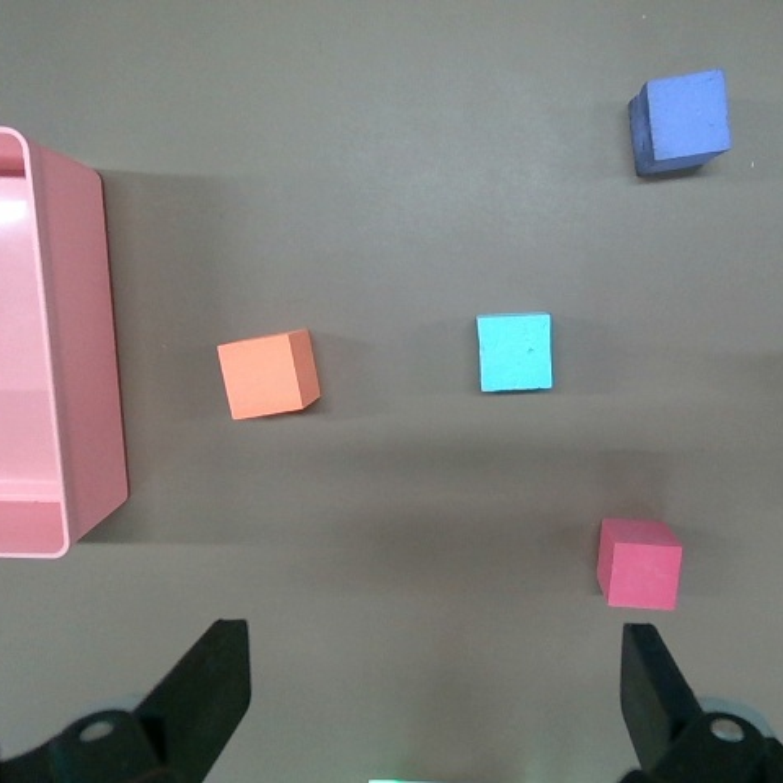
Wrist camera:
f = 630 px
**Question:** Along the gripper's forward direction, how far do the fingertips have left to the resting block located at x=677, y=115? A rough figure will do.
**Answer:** 0.33 m

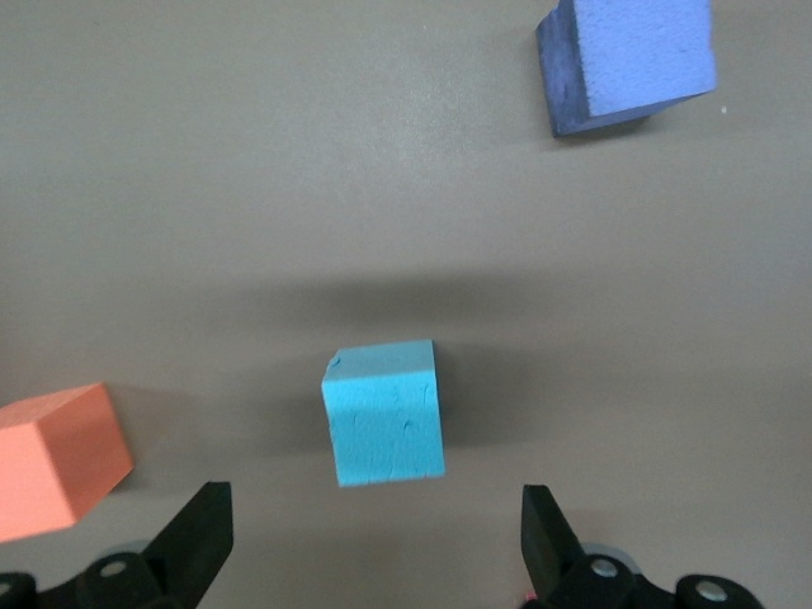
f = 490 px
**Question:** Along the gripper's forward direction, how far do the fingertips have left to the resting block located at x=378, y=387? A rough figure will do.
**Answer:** 0.09 m

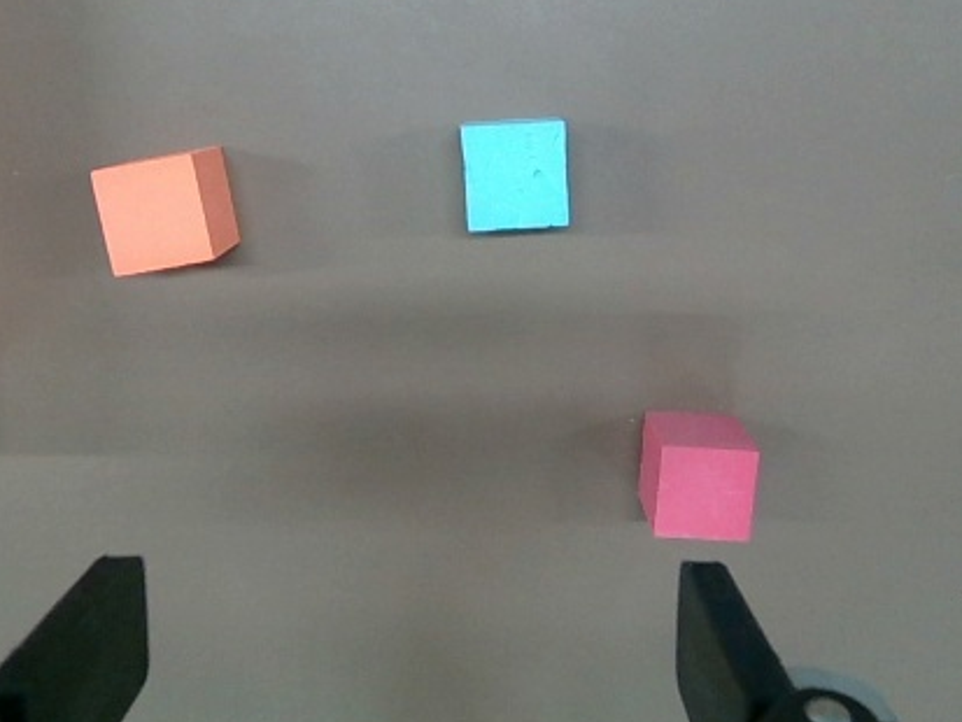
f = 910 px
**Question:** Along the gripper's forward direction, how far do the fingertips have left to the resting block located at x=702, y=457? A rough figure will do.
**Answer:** 0.36 m

